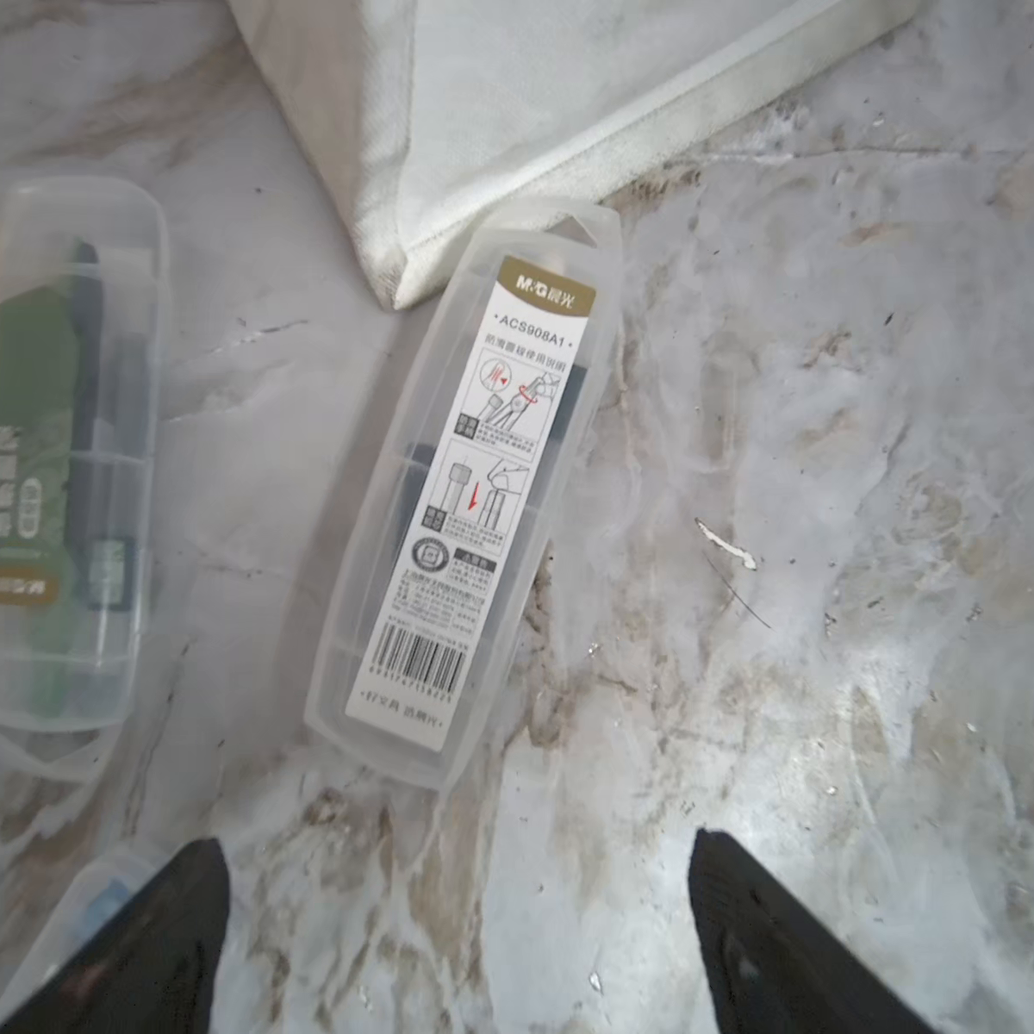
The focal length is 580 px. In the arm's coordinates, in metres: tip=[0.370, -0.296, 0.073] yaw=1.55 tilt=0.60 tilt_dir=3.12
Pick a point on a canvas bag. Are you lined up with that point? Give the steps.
Canvas bag: pixel (497, 106)
Going straight down, the gripper lands at: (464, 776)
Offset right in the image ≈ 0.008 m
Offset up in the image ≈ 0.136 m
Image right, in the arm's axes = (cos(yaw), sin(yaw)) = (cos(1.55), sin(1.55)) = (0.021, 1.000)
Image up, in the arm's axes = (-sin(yaw), cos(yaw)) = (-1.000, 0.021)
Move = offset right * image right + offset up * image up = 0.008 * (0.021, 1.000) + 0.136 * (-1.000, 0.021) = (-0.136, 0.011) m
Goal = tip + move = (0.370, -0.296) + (-0.136, 0.011) = (0.234, -0.285) m
Distance to move = sqrt((-0.136)^2 + 0.011^2) = 0.136 m
Lined up (within 0.02 m)? 0.136 >= 0.02, so no
